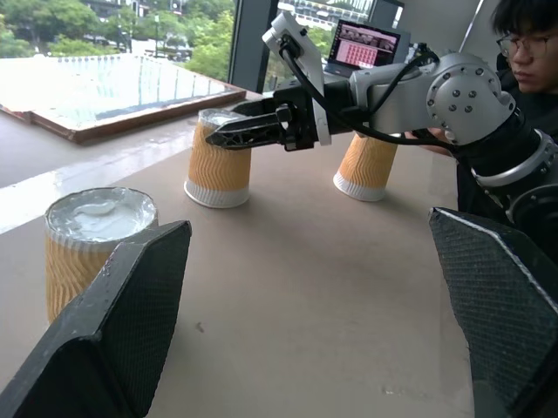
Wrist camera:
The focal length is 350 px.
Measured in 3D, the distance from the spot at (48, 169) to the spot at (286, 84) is ten inches.
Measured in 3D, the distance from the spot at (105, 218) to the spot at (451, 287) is seven inches.
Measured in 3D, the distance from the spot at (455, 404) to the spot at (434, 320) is three inches.
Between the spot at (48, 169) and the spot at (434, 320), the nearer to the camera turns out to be the spot at (434, 320).
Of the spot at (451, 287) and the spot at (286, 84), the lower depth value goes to the spot at (451, 287).
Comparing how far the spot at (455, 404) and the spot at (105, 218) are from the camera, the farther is the spot at (455, 404).
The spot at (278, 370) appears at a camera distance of nine inches.
